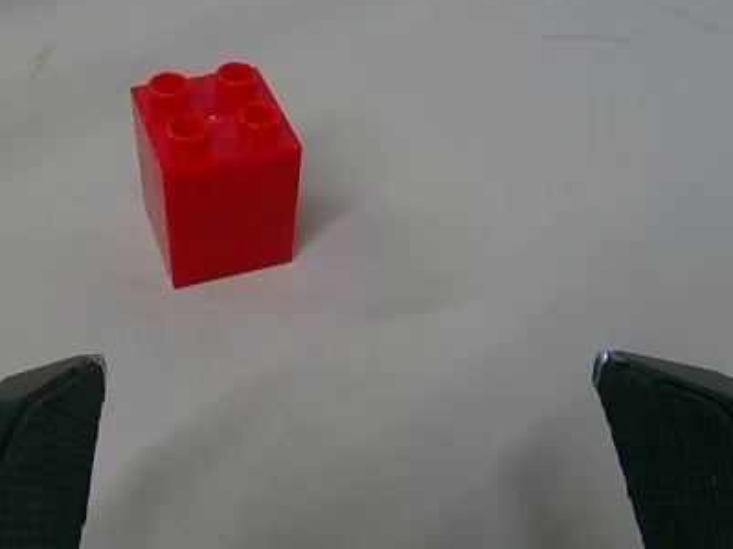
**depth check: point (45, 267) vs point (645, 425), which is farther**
Point (45, 267).

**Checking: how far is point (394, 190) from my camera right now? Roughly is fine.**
19 cm.

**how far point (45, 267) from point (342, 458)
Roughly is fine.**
8 cm.

